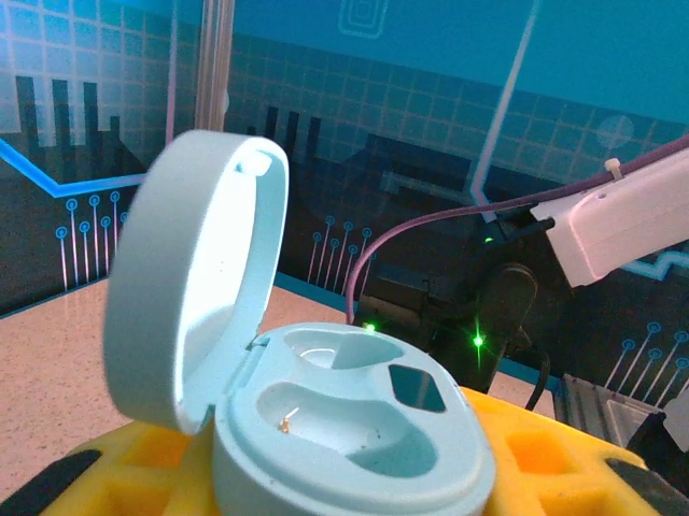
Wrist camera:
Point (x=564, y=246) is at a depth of 11 inches.
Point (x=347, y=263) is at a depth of 31 inches.
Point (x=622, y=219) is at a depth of 11 inches.
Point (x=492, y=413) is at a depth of 3 inches.
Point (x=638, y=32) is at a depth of 21 inches.
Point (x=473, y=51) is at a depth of 24 inches.
